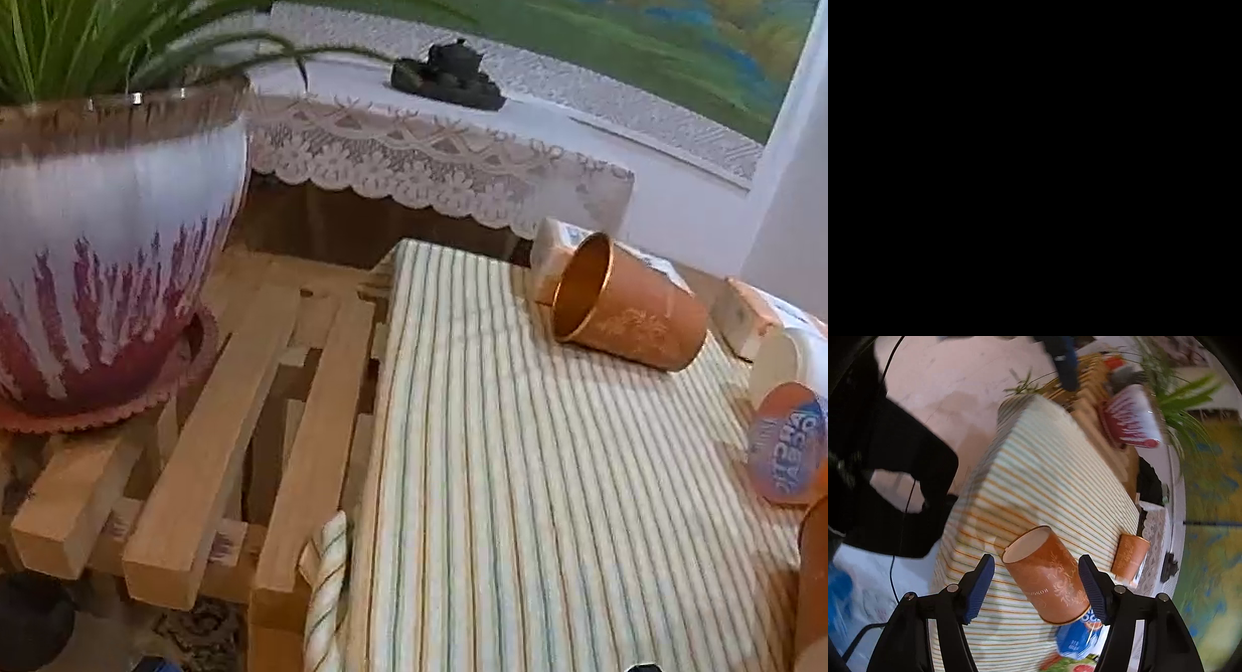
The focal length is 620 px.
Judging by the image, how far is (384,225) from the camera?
1647 millimetres

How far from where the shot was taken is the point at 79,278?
203 mm

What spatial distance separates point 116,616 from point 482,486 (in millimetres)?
480

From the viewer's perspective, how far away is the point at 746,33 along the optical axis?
148.4 cm

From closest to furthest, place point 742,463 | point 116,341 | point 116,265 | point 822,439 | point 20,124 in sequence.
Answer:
point 20,124 < point 116,265 < point 116,341 < point 822,439 < point 742,463

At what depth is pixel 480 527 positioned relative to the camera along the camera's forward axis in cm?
23.1

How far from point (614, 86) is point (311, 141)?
1005 mm

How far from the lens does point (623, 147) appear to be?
170.5 centimetres

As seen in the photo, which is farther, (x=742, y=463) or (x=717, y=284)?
(x=717, y=284)

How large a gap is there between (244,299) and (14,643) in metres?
0.413

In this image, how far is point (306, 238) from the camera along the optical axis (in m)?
1.714

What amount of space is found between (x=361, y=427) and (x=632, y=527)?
0.141 m

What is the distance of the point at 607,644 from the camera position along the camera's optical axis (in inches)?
7.59

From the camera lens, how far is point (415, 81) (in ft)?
3.977

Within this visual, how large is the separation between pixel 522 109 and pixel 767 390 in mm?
1235

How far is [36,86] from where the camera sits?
0.637ft

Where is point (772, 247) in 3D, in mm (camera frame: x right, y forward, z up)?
(1093, 1691, 337)

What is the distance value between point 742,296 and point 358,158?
2.472ft

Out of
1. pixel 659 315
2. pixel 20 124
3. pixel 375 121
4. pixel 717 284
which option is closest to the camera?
pixel 20 124

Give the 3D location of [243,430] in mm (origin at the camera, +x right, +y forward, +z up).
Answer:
(-82, 286, -43)

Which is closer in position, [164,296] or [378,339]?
[164,296]

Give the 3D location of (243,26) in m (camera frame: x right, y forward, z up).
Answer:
(-0.460, 1.559, 0.904)

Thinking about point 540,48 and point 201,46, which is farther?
point 540,48
